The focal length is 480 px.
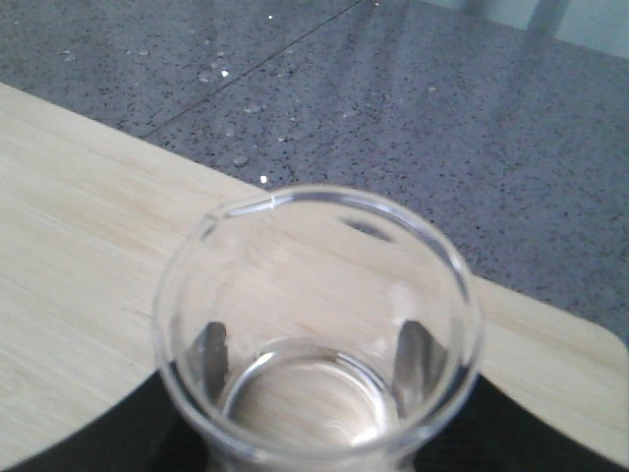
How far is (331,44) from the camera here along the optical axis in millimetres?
339

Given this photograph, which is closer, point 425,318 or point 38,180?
point 425,318

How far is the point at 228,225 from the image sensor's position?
165 millimetres

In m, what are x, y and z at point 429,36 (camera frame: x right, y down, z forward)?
(0.085, -0.145, 0.371)

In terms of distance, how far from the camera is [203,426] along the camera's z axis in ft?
0.239

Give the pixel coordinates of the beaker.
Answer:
(314, 324)

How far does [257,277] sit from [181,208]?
42 millimetres

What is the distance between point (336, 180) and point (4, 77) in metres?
0.185

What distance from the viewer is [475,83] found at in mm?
318

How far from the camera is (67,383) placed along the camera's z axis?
0.119m

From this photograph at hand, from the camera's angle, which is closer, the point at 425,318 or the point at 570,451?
the point at 570,451

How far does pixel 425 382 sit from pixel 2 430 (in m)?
0.095

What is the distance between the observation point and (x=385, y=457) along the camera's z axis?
9.5 cm

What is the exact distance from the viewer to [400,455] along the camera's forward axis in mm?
91

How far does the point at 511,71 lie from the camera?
34.1cm

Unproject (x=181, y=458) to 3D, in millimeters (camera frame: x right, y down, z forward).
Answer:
(-18, 31, 64)

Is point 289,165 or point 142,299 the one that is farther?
point 289,165

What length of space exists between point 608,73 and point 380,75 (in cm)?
18.2
